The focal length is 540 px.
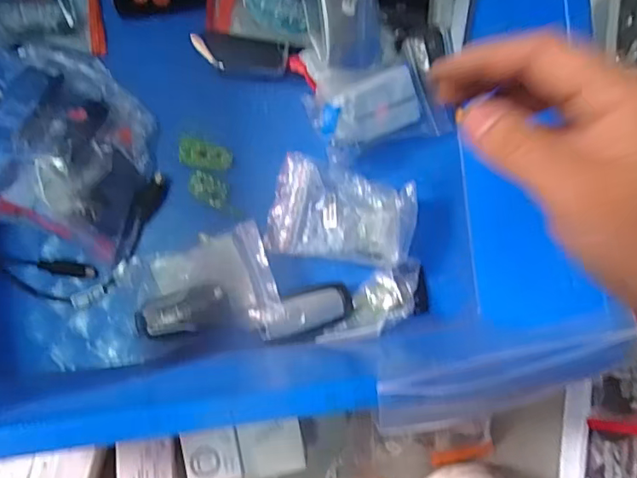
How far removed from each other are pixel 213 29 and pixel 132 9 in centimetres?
6.2

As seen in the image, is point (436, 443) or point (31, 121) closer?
point (31, 121)

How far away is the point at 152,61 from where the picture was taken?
41.7 cm

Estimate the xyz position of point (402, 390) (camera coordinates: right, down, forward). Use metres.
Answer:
(0.043, 0.077, 0.275)

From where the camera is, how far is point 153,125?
16.25 inches

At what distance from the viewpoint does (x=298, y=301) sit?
1.354ft

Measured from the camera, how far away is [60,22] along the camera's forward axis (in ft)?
1.301

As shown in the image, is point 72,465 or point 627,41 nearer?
point 72,465

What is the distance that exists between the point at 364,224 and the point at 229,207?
0.106m

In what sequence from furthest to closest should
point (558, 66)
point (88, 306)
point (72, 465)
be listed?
point (88, 306), point (72, 465), point (558, 66)

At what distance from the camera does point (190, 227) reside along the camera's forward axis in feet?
1.372

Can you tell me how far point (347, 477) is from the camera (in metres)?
0.429

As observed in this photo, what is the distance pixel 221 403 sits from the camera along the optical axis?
386mm

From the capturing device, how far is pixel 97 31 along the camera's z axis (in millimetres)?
409

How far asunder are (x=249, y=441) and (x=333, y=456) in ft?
0.318

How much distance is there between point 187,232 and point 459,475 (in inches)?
10.98

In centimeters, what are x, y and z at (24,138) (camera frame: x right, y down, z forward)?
(-20.3, -6.9, 36.9)

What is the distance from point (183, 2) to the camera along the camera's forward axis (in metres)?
0.411

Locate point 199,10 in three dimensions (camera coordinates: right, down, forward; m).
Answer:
(-0.091, -0.175, 0.415)

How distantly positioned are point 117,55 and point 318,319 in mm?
255

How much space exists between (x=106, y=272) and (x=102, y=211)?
0.151 ft

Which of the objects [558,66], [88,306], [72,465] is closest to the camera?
[558,66]
